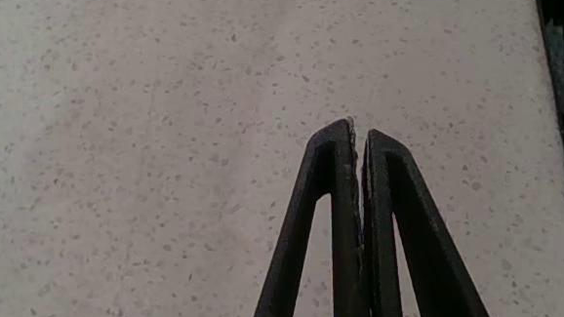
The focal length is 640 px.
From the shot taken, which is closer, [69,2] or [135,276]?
[135,276]

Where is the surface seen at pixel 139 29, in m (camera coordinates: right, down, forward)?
(-0.081, -0.073, 0.362)

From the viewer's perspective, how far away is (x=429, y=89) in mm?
335

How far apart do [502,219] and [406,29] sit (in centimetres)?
12.2

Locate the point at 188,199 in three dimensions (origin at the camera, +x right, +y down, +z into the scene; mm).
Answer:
(-45, 20, 306)

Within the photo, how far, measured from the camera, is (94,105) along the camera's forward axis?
1.100ft

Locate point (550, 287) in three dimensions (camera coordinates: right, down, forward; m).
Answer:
(0.121, 0.058, 0.280)

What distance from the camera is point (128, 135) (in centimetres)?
32.5

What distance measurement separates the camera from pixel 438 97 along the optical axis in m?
0.33

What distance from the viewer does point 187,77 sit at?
0.34 m

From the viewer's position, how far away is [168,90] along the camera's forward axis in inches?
13.35

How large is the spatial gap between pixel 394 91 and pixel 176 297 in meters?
0.15

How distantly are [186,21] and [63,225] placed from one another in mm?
136

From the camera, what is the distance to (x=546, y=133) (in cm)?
32.0

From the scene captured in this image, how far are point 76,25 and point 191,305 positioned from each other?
0.598ft

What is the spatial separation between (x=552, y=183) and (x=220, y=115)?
16.9 cm

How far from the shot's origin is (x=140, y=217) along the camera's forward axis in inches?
11.88

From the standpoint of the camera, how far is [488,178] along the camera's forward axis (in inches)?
12.10

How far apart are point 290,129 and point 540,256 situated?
0.13m
